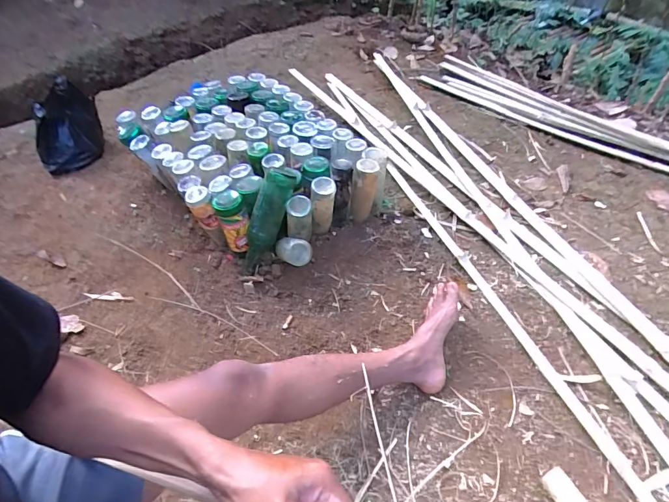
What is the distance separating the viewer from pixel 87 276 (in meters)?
1.11

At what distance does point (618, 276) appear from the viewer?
1042mm

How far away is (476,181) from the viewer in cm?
131.0

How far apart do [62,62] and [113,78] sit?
291mm

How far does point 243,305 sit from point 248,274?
8.1 cm

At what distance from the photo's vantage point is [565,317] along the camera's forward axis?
3.115 feet

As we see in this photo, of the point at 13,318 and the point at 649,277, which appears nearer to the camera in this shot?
the point at 13,318

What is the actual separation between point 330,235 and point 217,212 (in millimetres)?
307

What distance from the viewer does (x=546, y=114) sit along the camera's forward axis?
1.58 m

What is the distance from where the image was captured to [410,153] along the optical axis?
1387 millimetres

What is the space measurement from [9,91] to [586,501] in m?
2.75

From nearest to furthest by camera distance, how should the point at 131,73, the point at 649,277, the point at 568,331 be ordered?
the point at 568,331, the point at 649,277, the point at 131,73

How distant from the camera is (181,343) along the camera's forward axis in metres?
0.94

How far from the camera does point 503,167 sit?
135.8 cm

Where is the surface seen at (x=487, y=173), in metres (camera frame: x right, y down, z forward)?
(0.493, -0.251, 1.301)

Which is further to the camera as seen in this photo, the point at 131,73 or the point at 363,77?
the point at 131,73

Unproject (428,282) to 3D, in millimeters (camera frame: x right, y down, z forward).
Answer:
(240, 80, 1027)

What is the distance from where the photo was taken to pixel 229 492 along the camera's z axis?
0.33m

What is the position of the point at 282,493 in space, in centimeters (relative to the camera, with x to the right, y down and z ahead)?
(-4.1, 19.1, 31.7)

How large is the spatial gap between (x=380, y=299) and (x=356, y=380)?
282mm

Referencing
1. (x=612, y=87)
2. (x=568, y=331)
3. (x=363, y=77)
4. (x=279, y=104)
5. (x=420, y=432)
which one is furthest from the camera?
(x=612, y=87)

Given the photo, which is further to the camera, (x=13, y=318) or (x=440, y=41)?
(x=440, y=41)

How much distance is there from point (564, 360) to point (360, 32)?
80.11 inches
